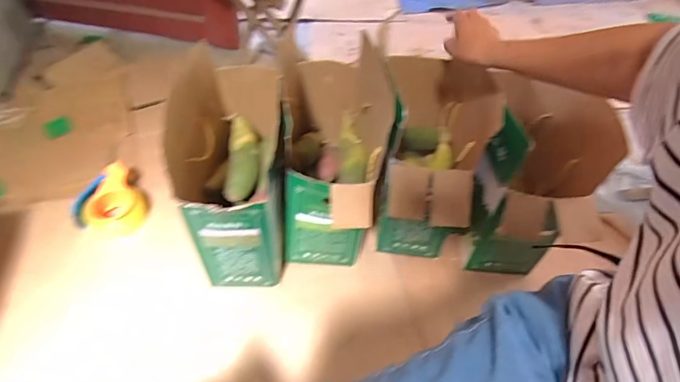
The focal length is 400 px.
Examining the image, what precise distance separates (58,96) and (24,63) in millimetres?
283

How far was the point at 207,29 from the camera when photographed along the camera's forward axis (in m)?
1.282

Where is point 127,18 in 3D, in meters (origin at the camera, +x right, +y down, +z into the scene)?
(-0.731, -0.596, 1.363)

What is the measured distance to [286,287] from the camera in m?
0.812

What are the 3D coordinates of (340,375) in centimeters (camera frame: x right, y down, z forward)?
(0.1, 34.1, 75.0)

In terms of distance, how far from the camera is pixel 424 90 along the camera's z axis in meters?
0.914

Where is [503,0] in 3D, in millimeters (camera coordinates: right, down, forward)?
(754, -876, 1814)

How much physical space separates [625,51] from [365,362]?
2.098ft

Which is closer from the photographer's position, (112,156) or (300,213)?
(300,213)

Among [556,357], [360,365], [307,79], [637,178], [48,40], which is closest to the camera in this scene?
[556,357]

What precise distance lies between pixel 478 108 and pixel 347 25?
95.2 cm

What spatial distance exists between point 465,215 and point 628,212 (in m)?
0.566

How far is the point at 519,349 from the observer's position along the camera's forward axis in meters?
0.360

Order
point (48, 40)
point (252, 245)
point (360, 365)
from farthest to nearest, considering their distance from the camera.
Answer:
point (48, 40), point (360, 365), point (252, 245)

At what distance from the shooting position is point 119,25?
1.397m

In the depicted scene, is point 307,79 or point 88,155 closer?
point 307,79

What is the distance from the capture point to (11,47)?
1.224 metres

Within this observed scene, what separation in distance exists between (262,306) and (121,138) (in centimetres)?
62.0

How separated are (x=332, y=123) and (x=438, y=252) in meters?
0.410

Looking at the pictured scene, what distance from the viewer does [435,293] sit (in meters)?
0.833

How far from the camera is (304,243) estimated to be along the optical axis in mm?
770

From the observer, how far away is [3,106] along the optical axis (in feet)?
3.534
